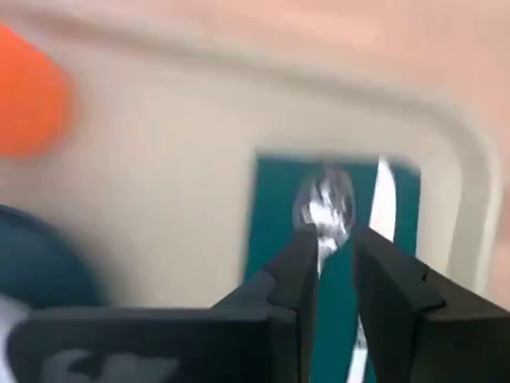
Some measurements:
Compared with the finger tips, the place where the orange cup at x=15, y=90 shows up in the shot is higher.
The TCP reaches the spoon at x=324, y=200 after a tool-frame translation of 7 mm to the right, 37 mm down and 128 mm forward.
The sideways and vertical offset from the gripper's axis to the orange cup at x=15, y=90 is 178 mm to the left and 40 mm up.
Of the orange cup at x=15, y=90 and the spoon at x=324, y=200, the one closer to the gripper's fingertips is the spoon.
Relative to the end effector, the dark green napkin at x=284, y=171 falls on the left.
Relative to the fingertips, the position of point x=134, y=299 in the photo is lower.
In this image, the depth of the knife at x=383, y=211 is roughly 244 mm.
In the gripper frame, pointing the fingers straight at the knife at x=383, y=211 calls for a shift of 49 mm to the right and 45 mm down.
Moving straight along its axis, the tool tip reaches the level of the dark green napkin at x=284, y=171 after 139 mm.
